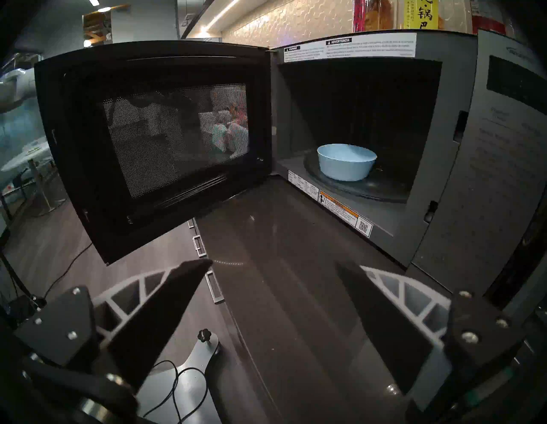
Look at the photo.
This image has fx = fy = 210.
(1) Which has the larger depth value, the spot at (346, 198) or the spot at (353, 82)?
Solution: Looks like the spot at (353, 82).
(2) what is distance of the spot at (277, 110) to the camera
(in inches)
Solution: The depth is 18.9 inches.
(3) Between the spot at (346, 150) and the spot at (404, 152), which is nearer the lens?
Solution: It's the spot at (346, 150).
(4) ok so the spot at (229, 289) and the spot at (307, 133), which one is further away from the camera in this shot
Solution: Looks like the spot at (307, 133).
(5) Calculate the distance from the spot at (229, 289) to the spot at (346, 150). (in inches)
Solution: Close to 14.6 inches.
